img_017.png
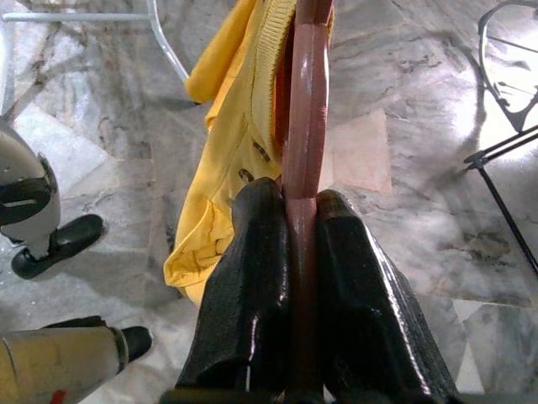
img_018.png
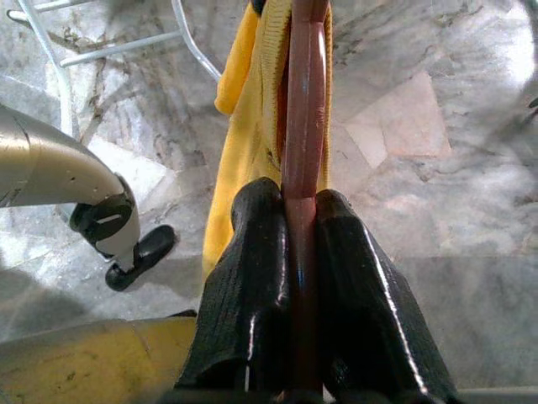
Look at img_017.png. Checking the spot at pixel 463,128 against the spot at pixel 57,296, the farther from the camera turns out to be the spot at pixel 463,128.
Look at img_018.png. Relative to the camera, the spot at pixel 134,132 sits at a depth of 91 centimetres.
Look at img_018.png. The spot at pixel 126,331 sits 24 centimetres from the camera.
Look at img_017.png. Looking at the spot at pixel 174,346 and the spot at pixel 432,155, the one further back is the spot at pixel 432,155.
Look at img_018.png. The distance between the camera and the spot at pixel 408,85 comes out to 106 centimetres.
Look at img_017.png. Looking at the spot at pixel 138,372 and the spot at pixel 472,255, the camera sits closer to the spot at pixel 138,372.
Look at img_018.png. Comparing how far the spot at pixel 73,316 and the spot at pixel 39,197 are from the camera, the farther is the spot at pixel 73,316.
